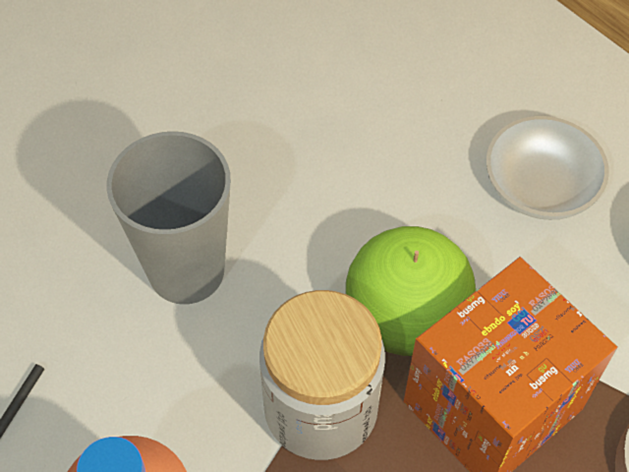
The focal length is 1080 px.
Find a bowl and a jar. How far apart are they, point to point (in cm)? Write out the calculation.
Bowl: at (546, 167), depth: about 77.1 cm
Jar: at (321, 374), depth: about 58.4 cm
Difference across the image: about 20.3 cm
Depth difference = 77.1 - 58.4 = 18.7 cm
Straight-line distance = sqrt(difference across the image^2 + depth difference^2) = sqrt(20.3^2 + 18.7^2) = 27.6 cm
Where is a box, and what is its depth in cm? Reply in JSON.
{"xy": [505, 370], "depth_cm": 59.1}
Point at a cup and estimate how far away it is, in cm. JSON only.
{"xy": [174, 199], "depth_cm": 70.4}
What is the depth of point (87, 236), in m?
0.74
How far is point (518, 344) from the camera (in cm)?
59.9
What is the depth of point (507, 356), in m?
0.60
